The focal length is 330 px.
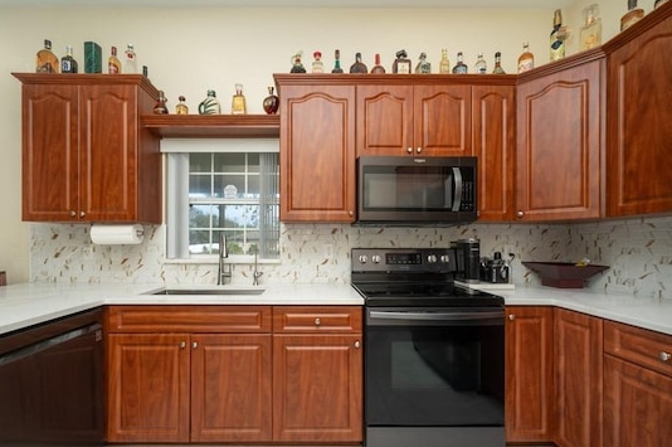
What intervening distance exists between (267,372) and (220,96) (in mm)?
1988

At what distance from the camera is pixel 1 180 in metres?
2.35

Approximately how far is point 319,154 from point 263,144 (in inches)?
20.6

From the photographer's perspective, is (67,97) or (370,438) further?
(67,97)

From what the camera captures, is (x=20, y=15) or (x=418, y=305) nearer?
(x=418, y=305)

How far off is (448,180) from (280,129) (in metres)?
1.12

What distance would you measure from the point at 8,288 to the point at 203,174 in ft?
4.74

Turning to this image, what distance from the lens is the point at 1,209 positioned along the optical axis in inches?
92.2

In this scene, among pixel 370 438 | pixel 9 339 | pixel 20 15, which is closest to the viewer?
pixel 9 339

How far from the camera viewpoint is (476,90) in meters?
2.23

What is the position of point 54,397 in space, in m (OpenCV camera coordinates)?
(-1.22, 0.75, 1.34)

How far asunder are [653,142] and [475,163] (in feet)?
2.58

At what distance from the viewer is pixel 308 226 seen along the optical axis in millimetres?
2479

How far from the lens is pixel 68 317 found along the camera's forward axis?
149 cm

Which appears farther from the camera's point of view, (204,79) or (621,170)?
(204,79)

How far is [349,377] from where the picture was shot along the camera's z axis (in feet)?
5.82

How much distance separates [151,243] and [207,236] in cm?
40

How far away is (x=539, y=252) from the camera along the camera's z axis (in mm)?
2554

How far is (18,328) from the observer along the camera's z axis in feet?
3.97

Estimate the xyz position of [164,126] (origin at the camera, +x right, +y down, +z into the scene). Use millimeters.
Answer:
(-1153, -643, 2199)

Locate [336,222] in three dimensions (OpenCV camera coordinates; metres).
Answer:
(0.00, 0.00, 2.30)

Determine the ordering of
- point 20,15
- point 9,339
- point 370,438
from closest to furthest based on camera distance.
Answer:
1. point 9,339
2. point 370,438
3. point 20,15

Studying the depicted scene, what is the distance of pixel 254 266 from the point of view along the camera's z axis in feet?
7.99
